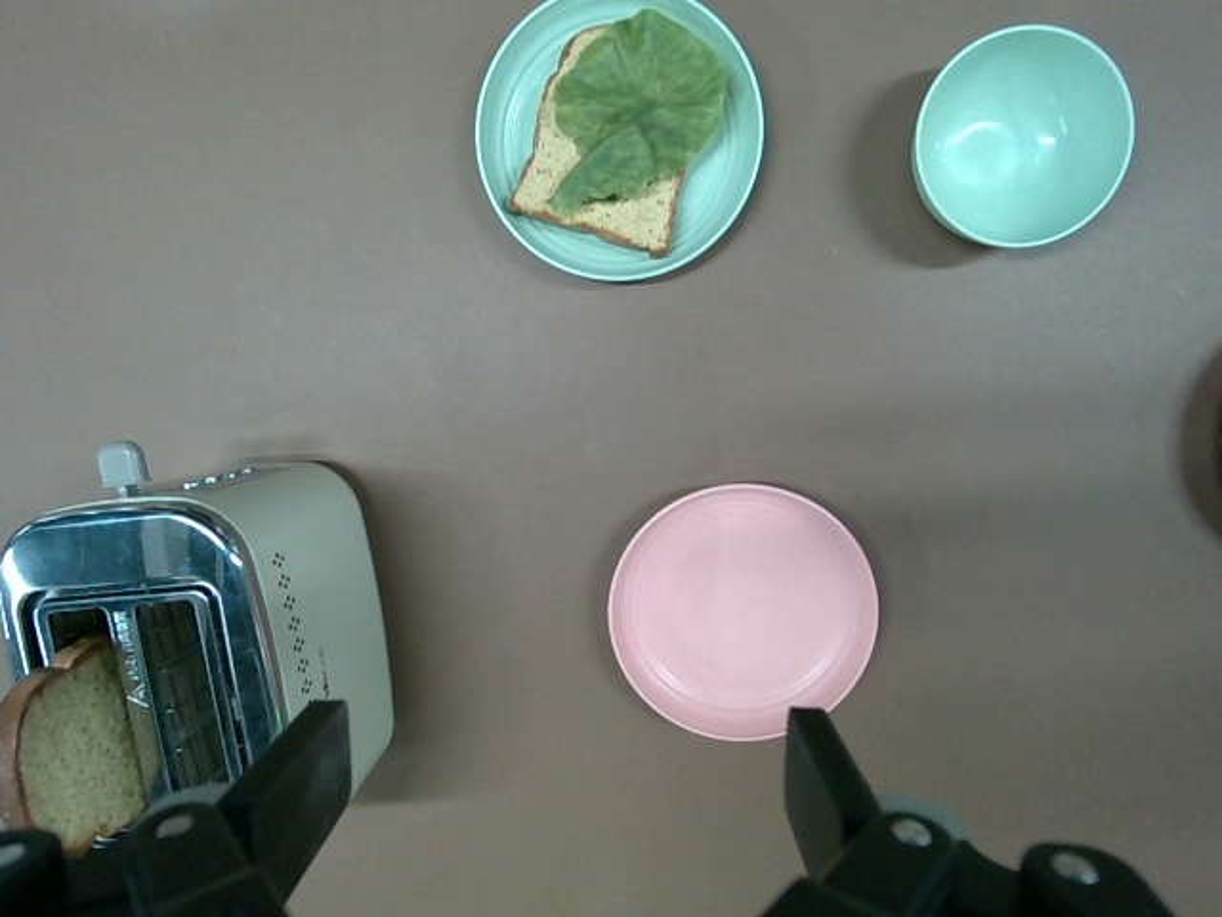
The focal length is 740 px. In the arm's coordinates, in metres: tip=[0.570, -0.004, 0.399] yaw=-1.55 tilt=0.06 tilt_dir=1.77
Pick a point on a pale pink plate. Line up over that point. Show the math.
Pale pink plate: pixel (743, 608)
Where the gripper would land: (635, 496)
Error right in the image: about 0.081 m
Error up in the image: about -0.088 m
Image right, in the arm's axes = (cos(yaw), sin(yaw)) = (cos(-1.55), sin(-1.55)) = (0.021, -1.000)
Image up, in the arm's axes = (-sin(yaw), cos(yaw)) = (1.000, 0.021)
Move = error right * image right + error up * image up = 0.081 * (0.021, -1.000) + (-0.088) * (1.000, 0.021) = (-0.086, -0.083) m
New position = tip + move = (0.570, -0.004) + (-0.086, -0.083) = (0.484, -0.087) m
Length of the move = sqrt((-0.086)^2 + (-0.083)^2) = 0.120 m
Lined up before moving (within 0.02 m)? 0.120 >= 0.02, so no
